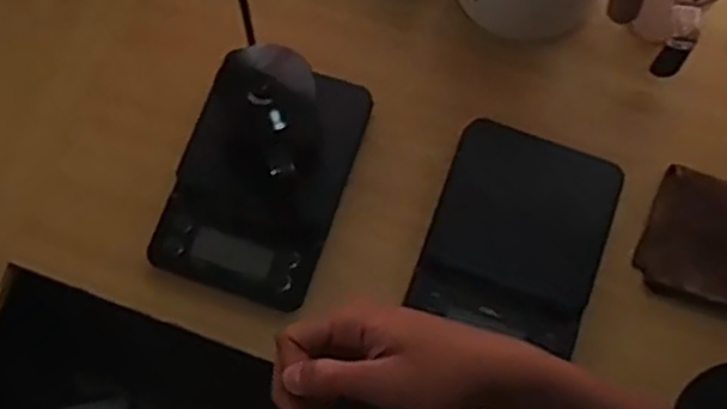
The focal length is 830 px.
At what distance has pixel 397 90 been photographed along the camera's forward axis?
70.2 cm

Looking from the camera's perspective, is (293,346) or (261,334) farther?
(261,334)

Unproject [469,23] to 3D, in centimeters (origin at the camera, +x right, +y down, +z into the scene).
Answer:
(9.1, -15.7, 72.7)

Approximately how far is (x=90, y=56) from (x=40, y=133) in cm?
8.1

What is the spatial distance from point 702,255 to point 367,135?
278mm

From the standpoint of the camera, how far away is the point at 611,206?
0.654 m

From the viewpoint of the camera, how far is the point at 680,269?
0.656 m

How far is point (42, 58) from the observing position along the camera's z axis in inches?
28.24

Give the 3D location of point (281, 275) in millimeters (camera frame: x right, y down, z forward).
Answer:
(-65, 56, 646)

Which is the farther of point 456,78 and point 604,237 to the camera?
point 456,78

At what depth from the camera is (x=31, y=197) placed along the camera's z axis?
675 mm

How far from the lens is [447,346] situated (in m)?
0.467

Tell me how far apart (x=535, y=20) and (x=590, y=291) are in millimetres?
230

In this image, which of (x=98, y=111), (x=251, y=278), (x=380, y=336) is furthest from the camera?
(x=98, y=111)

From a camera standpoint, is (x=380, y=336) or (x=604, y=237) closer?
(x=380, y=336)

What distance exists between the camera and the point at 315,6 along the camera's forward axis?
73.1 cm

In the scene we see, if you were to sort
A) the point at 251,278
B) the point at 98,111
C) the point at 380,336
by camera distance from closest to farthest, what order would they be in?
the point at 380,336, the point at 251,278, the point at 98,111

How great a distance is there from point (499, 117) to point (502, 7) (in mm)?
91

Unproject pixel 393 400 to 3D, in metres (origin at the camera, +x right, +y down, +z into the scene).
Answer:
(0.016, 0.105, 0.443)

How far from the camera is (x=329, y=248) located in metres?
0.662

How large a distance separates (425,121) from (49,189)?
0.319 m

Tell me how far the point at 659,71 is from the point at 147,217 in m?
0.433

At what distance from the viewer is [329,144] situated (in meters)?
0.661
